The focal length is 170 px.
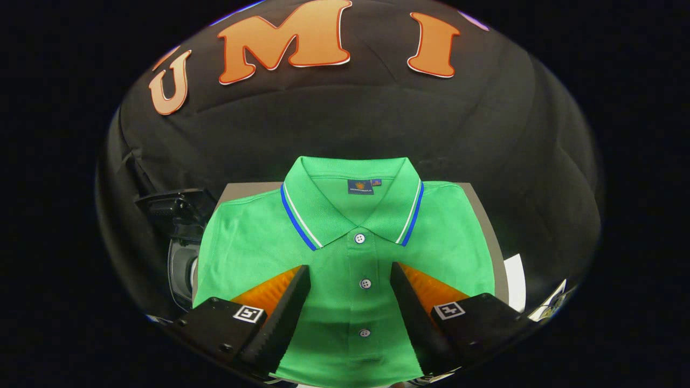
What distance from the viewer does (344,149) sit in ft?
1.77

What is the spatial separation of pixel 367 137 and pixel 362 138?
17 mm

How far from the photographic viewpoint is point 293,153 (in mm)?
540

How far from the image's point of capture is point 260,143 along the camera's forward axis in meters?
0.49

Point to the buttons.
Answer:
(366, 283)

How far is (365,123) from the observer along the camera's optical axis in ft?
1.50

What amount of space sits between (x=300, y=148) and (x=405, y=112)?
0.35 meters

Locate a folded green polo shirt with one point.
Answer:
(345, 258)

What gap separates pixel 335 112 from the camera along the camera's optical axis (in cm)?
42.6

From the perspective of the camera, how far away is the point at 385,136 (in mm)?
498

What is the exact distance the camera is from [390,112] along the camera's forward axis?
427 millimetres

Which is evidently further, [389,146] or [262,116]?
[389,146]

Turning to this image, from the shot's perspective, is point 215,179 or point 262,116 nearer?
point 262,116

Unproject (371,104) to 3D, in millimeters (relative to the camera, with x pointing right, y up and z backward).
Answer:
(57, 288, -406)

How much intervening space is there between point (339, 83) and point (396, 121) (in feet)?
0.68

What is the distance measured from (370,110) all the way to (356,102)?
0.05 metres

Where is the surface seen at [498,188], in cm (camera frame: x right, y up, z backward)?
(84.3, 5.8, -71.0)

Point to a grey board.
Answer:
[482, 216]

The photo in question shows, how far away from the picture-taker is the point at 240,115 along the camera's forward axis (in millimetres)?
385
